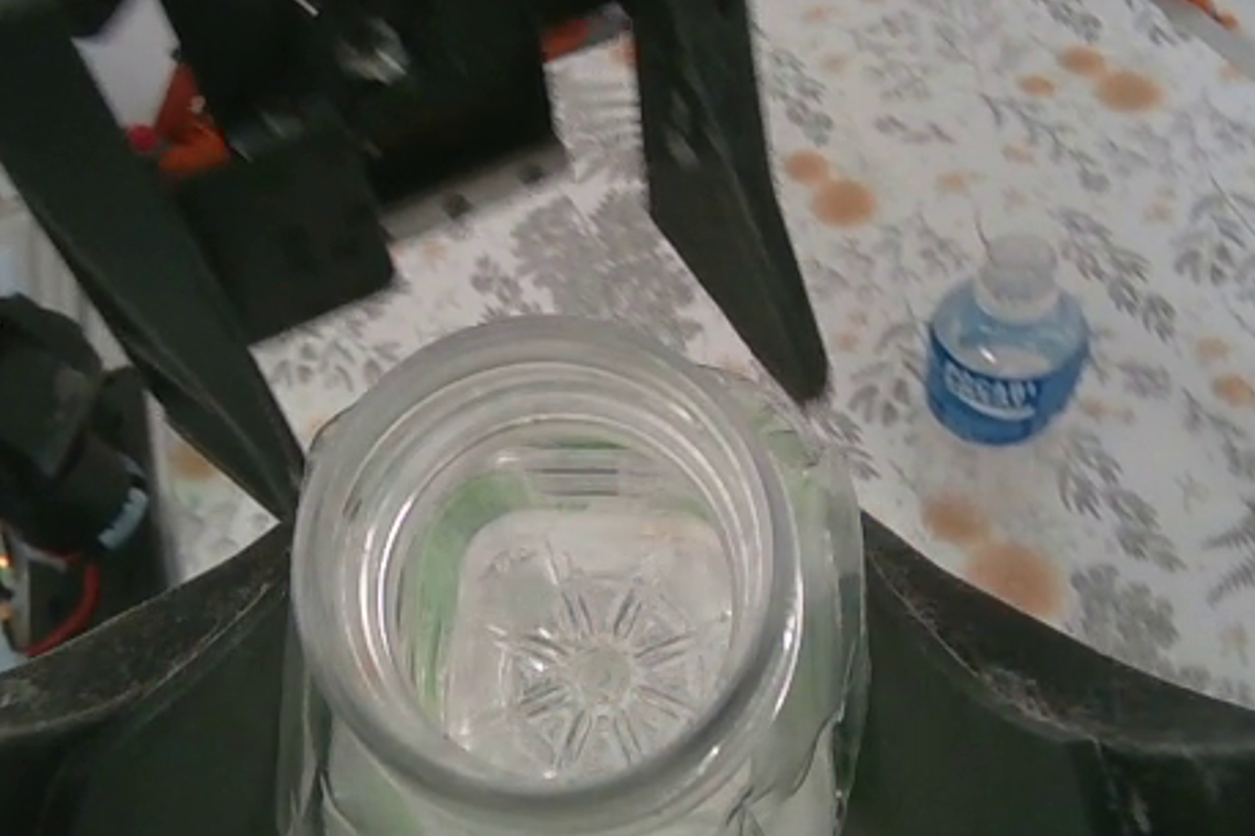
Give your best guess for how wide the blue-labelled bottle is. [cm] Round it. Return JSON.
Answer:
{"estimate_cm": 7}
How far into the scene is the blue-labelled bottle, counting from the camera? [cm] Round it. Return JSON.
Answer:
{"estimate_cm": 43}
